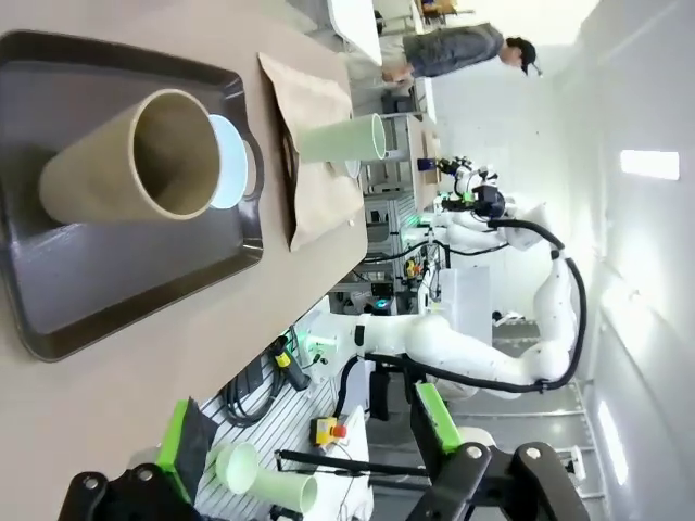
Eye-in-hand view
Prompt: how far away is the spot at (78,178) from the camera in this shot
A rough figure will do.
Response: 0.23 m

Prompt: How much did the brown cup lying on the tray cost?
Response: The photo can't show its price.

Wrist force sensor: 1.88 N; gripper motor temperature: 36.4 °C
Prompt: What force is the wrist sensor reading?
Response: 1.88 N

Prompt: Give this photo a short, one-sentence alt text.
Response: A sideways view of a lab table with a dark tray, several cups and white robot arms, with a person in a cap in the background.

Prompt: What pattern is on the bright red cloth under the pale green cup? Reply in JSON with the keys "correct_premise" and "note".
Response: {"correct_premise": false, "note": "The cloth is beige or tan, not bright red."}

